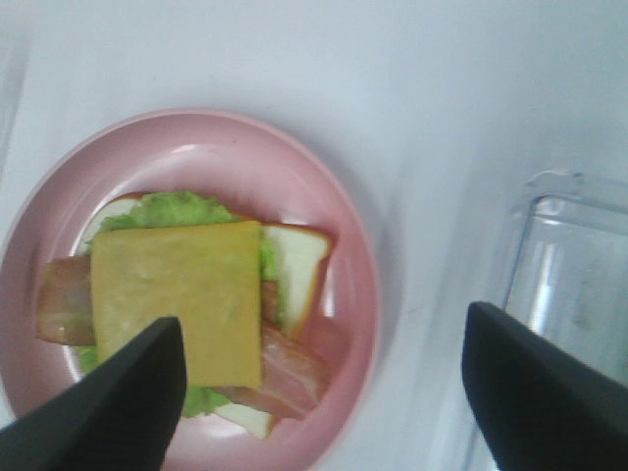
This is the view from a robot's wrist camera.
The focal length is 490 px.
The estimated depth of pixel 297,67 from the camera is 27.9 cm.
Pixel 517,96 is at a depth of 26.7 cm.
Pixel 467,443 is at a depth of 26.6 cm.
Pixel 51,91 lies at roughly 29.4 cm from the camera.
